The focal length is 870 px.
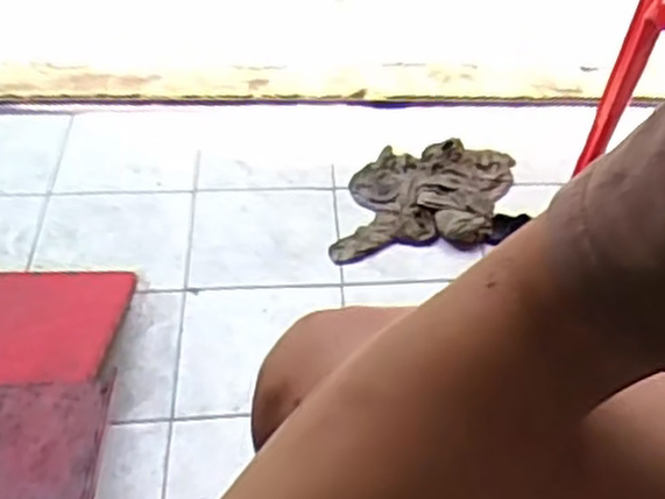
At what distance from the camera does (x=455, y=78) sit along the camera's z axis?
1.635 m

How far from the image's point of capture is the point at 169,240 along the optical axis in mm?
1209

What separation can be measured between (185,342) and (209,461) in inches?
6.34

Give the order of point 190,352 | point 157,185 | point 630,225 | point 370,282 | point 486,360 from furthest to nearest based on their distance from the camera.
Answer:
point 157,185
point 370,282
point 190,352
point 486,360
point 630,225

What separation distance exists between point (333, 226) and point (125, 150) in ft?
1.134

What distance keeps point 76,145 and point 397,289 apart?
54.6 cm

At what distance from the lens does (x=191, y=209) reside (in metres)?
1.264

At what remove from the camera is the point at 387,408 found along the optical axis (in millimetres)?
311

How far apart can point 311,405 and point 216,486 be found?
0.651 metres

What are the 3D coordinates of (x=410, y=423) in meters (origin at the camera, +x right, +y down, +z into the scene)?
(0.028, 0.061, 0.308)

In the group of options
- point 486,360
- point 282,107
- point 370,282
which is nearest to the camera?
point 486,360

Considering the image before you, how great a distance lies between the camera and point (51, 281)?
45.19 inches

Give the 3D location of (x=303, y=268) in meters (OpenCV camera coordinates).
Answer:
(-0.037, 0.025, 1.181)

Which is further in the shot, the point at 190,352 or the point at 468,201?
the point at 468,201

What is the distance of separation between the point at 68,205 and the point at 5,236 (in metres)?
0.097

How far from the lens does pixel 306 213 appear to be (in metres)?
1.273

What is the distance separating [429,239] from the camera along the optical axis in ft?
3.980

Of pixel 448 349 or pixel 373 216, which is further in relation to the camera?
pixel 373 216

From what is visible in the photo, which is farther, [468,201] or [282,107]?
[282,107]

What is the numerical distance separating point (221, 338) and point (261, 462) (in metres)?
0.770

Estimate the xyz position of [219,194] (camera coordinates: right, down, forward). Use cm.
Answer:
(-16.3, -8.2, 130.1)

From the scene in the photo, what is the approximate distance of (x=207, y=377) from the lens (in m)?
1.038

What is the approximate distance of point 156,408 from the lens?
101.6 cm
